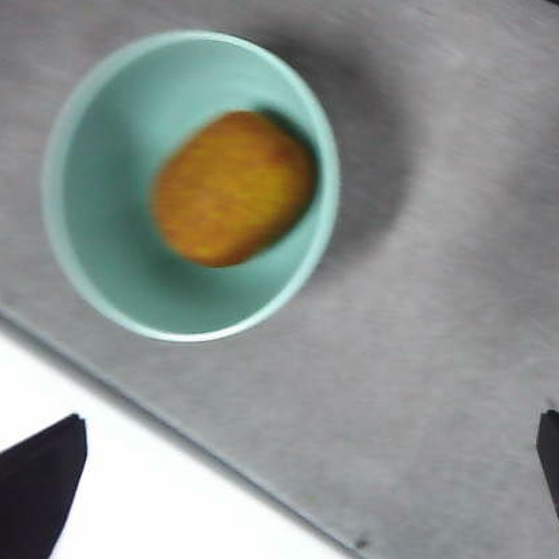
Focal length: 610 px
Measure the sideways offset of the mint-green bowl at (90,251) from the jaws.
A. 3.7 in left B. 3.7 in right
A

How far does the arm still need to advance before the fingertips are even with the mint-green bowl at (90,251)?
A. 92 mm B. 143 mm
B

